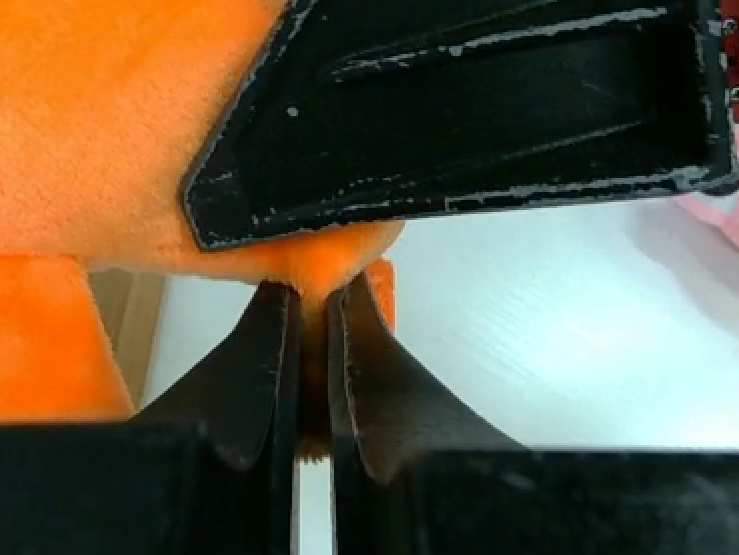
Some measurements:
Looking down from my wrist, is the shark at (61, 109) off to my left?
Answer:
Yes
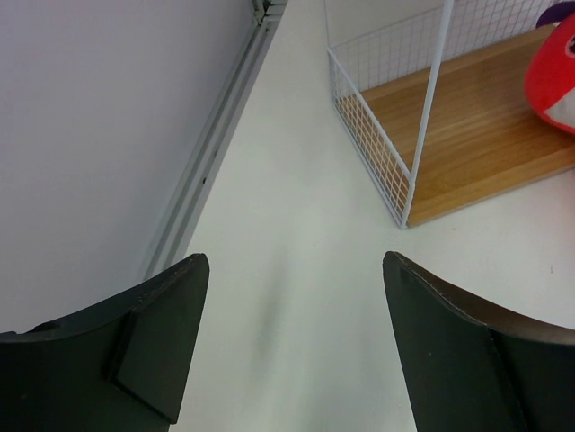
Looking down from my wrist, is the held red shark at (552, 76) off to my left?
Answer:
No
